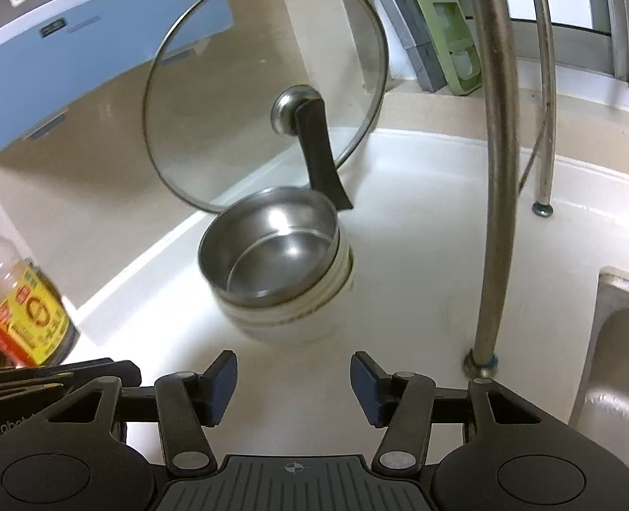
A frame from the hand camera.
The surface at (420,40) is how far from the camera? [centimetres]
39.4 cm
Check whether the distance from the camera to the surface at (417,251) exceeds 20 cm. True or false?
true
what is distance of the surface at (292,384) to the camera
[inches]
11.2 in
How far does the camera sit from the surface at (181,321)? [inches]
14.7 in
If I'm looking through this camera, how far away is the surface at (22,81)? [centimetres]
18.5 cm
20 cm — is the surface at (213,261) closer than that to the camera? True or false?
false
